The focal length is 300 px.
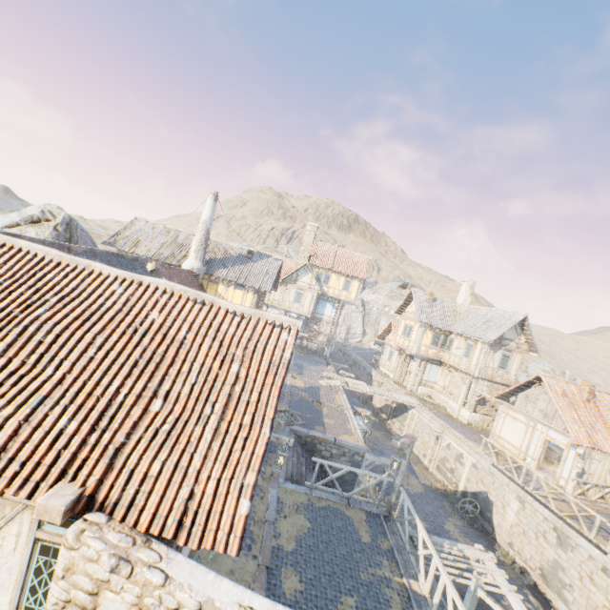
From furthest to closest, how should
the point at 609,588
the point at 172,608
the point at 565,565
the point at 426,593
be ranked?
the point at 565,565 > the point at 609,588 > the point at 426,593 > the point at 172,608

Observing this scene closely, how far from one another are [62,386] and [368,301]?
71.6 meters

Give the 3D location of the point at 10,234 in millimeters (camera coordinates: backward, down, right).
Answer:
(-7816, -1795, -7560)

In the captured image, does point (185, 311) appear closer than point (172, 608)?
No

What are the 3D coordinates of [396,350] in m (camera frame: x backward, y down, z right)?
(-33.97, 5.04, 10.24)

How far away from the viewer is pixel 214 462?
16.3 ft

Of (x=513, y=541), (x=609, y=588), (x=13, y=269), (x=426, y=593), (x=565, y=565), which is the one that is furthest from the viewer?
(x=513, y=541)

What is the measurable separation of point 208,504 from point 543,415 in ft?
74.0

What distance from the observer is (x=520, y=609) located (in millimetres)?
8828

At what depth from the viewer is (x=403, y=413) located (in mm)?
27609

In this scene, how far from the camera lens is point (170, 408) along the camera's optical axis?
532cm

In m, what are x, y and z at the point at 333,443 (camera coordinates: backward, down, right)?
(-15.40, 7.00, 1.42)

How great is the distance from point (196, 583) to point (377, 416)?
28437mm

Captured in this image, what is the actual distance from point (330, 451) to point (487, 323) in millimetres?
18940

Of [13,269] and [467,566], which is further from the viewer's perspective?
[467,566]

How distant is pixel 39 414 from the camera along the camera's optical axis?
4.91 m

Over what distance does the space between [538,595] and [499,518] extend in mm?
3340

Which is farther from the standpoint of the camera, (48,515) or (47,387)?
(47,387)

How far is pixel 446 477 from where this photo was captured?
68.7 feet

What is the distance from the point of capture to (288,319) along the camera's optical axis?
7.09 m

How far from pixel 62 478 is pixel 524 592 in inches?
751

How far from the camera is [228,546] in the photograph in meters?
4.33

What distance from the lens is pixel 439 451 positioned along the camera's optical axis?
72.4 ft
